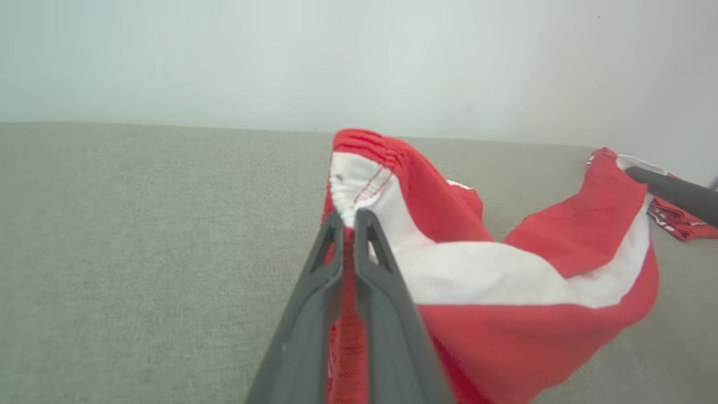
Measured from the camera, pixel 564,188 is 47.0 centimetres away.
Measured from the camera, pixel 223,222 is 28.3 centimetres away.
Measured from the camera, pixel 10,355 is 17.4 centimetres away.
